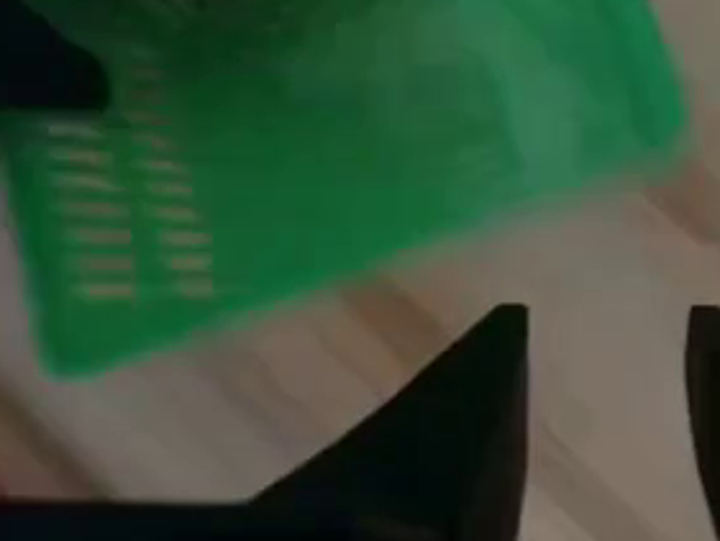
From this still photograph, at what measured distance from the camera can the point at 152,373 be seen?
18.94 inches

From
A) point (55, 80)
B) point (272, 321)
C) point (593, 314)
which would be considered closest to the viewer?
point (55, 80)

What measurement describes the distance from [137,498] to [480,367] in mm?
457

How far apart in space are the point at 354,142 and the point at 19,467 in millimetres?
357

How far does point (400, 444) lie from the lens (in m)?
0.070

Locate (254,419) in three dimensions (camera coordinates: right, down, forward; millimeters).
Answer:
(-50, 74, 448)

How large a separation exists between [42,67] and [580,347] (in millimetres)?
225

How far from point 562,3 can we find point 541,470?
0.204 m

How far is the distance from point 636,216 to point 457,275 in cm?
8.6

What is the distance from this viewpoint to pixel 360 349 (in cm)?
40.4

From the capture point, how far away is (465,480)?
0.063 meters

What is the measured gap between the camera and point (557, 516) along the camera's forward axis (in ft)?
1.193

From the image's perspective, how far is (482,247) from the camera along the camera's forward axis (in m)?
0.358

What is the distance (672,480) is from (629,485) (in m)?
0.019

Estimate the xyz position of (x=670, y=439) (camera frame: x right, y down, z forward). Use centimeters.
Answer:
(12.6, 7.0, 32.8)

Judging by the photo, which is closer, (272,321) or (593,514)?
(593,514)

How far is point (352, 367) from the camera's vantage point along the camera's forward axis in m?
0.409

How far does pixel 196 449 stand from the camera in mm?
475

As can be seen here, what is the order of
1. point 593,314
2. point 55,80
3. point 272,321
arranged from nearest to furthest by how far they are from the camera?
point 55,80 < point 593,314 < point 272,321

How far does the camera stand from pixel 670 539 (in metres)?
0.337

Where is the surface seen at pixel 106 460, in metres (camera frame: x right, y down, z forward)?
(-0.136, 0.105, 0.514)
